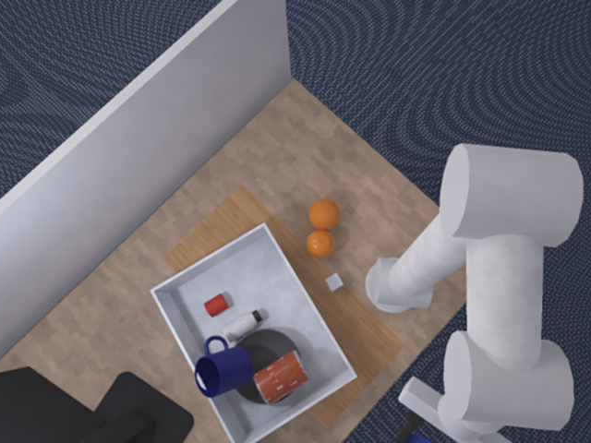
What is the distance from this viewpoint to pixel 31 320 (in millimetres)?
1157

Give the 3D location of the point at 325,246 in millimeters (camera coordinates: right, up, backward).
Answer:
(73, -62, -1084)

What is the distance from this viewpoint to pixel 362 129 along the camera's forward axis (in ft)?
6.83

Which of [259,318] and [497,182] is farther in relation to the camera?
[259,318]

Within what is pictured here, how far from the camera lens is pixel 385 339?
3.599ft

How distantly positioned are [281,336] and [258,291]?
0.422ft

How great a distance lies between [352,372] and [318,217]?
0.37 m

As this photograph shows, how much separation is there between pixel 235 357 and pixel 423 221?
1.889ft

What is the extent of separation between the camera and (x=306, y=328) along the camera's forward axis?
110.5 cm

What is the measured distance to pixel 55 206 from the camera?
34.54 inches

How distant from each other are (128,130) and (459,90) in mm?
1706

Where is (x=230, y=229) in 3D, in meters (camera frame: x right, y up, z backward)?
(-0.168, -0.021, -1.162)

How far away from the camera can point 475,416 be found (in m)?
0.50

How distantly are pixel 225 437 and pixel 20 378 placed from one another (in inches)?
18.23

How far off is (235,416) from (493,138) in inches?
66.05

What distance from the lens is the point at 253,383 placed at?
1074 millimetres

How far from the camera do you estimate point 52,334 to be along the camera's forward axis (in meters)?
1.13

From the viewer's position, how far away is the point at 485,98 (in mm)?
2092

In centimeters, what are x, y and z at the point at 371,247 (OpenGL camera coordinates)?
(19.6, -6.8, -114.2)
